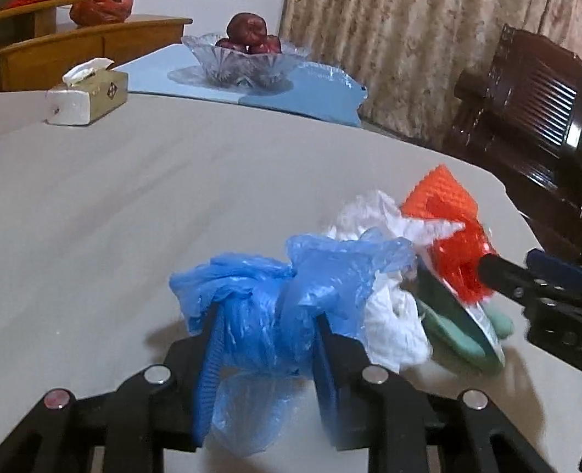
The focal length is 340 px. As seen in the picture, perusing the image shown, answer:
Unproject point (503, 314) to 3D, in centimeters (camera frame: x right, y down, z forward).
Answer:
(19.9, 7.2, 26.4)

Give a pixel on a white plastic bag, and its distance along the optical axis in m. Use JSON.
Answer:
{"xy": [385, 310], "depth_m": 0.180}

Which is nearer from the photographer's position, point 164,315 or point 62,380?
point 62,380

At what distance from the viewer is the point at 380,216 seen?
0.731 ft

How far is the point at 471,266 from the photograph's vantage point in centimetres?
20.2

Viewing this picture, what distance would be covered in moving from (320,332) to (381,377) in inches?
1.06

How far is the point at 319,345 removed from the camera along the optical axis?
95 millimetres

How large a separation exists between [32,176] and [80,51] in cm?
94.6

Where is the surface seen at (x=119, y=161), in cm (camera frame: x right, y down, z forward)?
(-19.0, -8.4, 33.7)

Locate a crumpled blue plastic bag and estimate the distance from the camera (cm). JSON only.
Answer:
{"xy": [264, 305], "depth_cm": 11.4}

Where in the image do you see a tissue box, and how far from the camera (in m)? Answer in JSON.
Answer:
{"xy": [88, 96], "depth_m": 0.372}

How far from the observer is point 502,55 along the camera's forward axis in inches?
53.82

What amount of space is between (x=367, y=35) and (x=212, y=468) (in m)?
2.399

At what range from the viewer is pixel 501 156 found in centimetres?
117.4

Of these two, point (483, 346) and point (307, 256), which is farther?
point (483, 346)

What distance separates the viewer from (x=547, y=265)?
0.188m

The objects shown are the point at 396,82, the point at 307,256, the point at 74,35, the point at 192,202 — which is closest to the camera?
the point at 307,256

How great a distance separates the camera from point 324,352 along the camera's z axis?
90mm

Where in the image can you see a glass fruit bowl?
[247,57]

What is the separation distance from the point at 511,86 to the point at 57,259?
2.002 meters

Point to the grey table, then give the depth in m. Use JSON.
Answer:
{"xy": [55, 222], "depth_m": 0.243}

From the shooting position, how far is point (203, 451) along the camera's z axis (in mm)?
144
